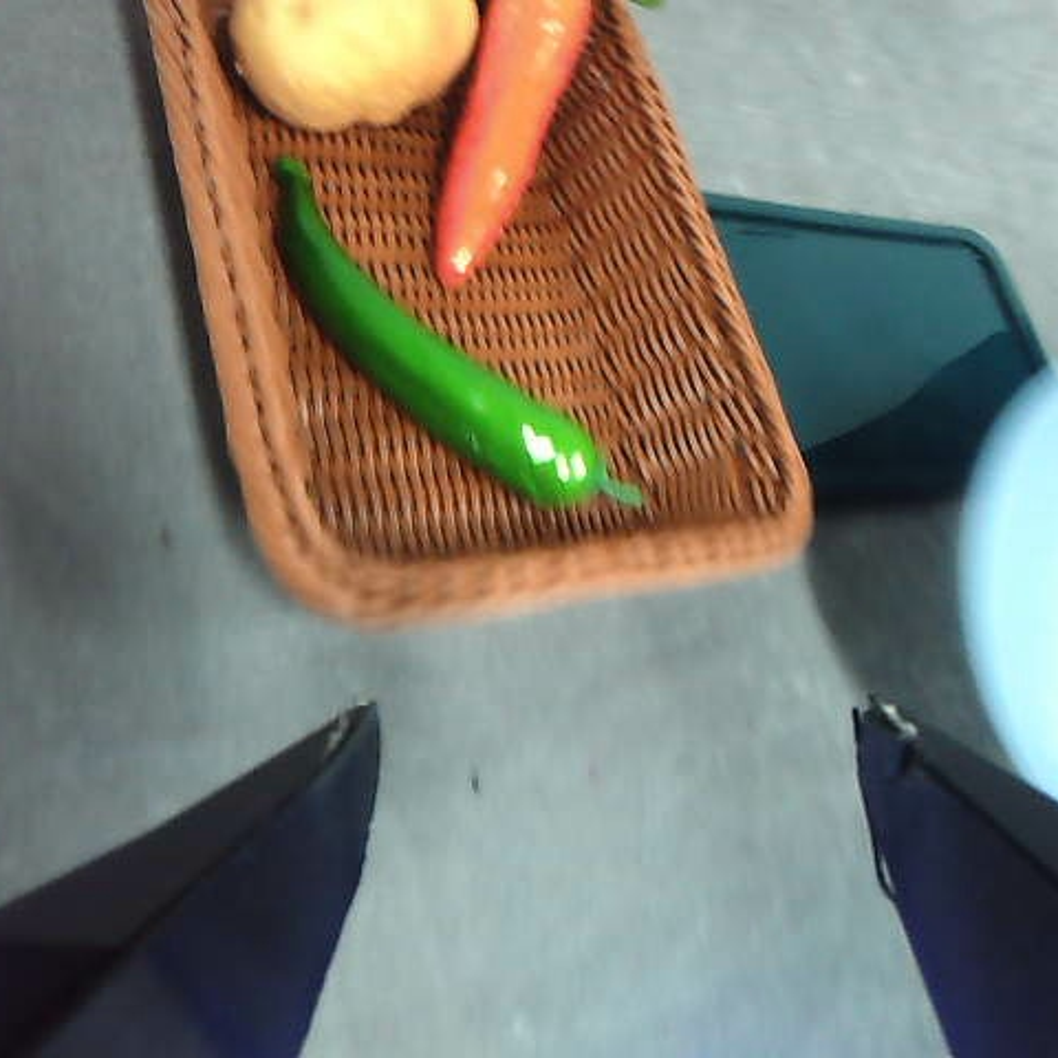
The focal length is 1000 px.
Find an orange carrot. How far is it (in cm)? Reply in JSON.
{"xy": [508, 115], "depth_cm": 37.7}
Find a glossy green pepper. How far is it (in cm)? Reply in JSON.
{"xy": [433, 366], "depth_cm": 33.6}
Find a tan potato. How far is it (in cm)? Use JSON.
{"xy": [347, 49], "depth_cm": 34.3}
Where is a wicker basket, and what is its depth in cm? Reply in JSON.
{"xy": [728, 422], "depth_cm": 37.0}
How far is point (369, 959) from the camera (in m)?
0.291
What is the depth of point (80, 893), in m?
0.084
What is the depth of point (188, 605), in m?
0.303
